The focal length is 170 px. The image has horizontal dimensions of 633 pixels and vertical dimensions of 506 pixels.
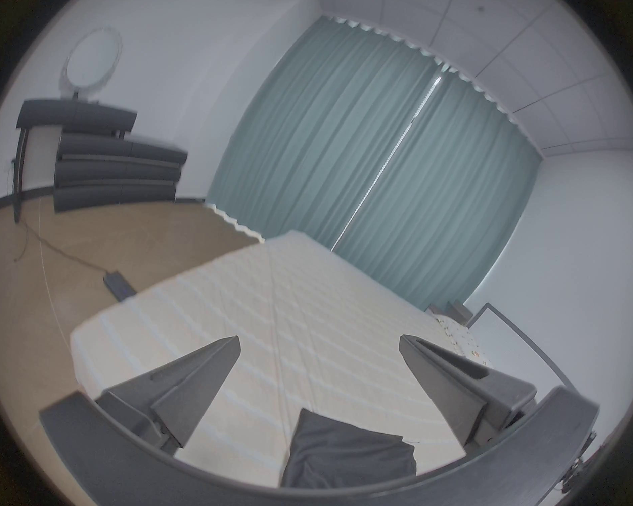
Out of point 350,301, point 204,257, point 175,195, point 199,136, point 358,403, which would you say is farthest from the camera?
point 175,195

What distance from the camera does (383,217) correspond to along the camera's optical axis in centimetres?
159.9

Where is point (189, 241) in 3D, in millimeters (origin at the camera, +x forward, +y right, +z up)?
(1205, -1013, 97)

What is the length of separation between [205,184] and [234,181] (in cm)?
38.8

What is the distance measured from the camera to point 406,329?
917 mm

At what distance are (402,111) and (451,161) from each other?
68.6 cm

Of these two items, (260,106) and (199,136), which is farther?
(260,106)

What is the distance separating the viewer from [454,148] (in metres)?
1.284

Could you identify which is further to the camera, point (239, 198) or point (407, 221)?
point (239, 198)

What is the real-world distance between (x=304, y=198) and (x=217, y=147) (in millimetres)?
1159

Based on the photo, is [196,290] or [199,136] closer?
[196,290]

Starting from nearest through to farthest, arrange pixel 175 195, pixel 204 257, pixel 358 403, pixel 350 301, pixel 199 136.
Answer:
1. pixel 358 403
2. pixel 350 301
3. pixel 204 257
4. pixel 199 136
5. pixel 175 195

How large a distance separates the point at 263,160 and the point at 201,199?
3.048 feet

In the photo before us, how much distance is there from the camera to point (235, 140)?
1.664m

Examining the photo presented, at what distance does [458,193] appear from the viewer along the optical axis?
1.385 metres

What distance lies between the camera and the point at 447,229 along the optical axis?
1493 millimetres

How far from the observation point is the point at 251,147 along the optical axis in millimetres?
1657

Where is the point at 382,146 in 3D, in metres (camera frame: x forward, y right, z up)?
(1.429, 0.624, 1.003)

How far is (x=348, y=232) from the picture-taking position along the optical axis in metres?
1.700

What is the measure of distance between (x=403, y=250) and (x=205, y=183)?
2333 millimetres

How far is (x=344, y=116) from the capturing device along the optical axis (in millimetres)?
1410

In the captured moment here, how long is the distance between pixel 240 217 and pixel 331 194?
41.46 inches

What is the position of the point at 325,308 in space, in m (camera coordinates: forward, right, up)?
(0.687, 0.038, -0.225)
